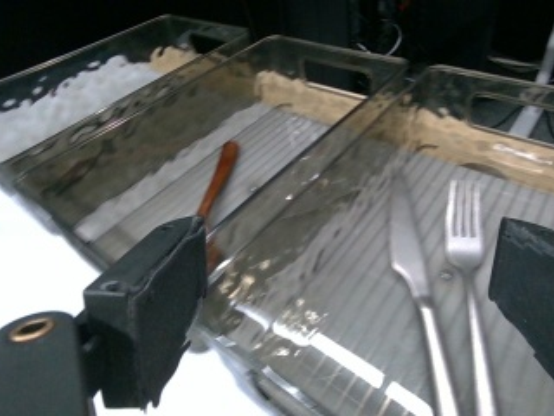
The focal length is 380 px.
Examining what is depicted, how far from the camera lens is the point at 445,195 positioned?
28.6 cm

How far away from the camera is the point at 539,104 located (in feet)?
0.822

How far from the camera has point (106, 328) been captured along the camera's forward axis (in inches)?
2.48

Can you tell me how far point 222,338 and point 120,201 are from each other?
0.721 feet

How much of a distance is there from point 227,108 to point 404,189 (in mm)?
188

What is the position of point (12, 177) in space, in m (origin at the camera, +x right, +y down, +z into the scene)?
(-0.186, -0.022, 0.283)

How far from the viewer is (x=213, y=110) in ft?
1.183

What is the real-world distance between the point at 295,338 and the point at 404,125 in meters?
0.186

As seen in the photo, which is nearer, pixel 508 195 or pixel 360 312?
pixel 360 312

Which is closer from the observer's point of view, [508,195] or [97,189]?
[508,195]

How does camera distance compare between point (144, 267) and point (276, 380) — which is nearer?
point (144, 267)

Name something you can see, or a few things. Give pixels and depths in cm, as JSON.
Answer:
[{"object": "steel knife", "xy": [411, 260], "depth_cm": 24.7}, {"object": "silver fork", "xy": [466, 260], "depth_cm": 24.1}]

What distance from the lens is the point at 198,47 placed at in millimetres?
481

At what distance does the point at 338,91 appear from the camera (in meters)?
0.371

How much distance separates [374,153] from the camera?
26.8cm

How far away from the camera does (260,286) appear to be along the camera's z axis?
0.772 ft

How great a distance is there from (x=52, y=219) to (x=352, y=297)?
19.0cm

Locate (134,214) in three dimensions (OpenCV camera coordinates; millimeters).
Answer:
(-121, 5, 334)
